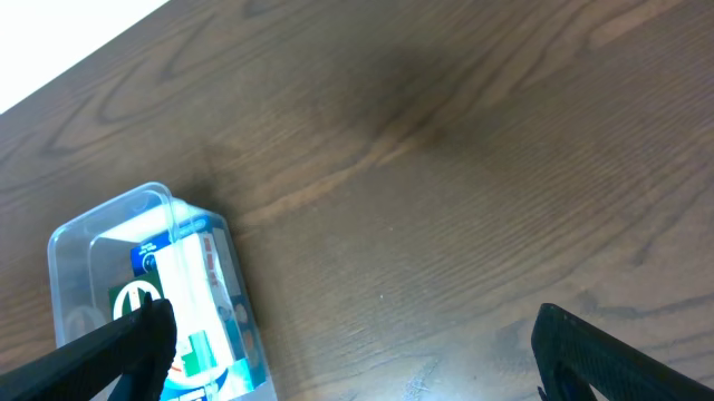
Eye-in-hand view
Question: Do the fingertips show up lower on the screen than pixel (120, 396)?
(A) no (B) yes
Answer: (A) no

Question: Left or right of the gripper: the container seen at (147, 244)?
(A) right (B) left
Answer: (B) left

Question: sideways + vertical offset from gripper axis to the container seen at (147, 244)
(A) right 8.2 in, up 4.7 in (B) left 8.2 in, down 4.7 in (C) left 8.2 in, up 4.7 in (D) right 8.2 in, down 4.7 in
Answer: (B) left 8.2 in, down 4.7 in

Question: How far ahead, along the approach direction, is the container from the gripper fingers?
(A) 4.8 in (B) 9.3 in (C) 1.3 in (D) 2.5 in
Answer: (B) 9.3 in

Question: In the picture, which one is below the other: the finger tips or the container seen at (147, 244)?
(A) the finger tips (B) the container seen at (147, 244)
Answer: (A) the finger tips

